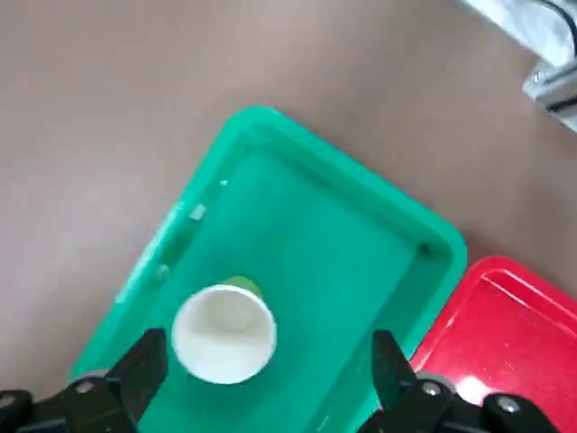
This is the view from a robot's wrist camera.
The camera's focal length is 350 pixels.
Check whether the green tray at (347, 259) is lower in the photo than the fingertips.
Nope.
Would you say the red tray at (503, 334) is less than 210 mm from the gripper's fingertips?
nope
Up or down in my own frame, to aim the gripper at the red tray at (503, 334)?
To aim directly at the red tray at (503, 334), the end effector must shift, in its own frame, down.
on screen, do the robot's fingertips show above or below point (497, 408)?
The robot's fingertips appear above point (497, 408) in the camera image.
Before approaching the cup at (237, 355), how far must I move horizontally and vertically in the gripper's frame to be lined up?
In the gripper's frame, pointing the fingers straight at the cup at (237, 355) calls for a shift of 33 mm to the left and 64 mm down.
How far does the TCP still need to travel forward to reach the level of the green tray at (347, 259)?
Ignoring sideways offset, the green tray at (347, 259) is ahead of the fingertips along the approach axis by 201 mm.
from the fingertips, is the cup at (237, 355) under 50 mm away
nope
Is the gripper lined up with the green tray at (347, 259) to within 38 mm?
nope
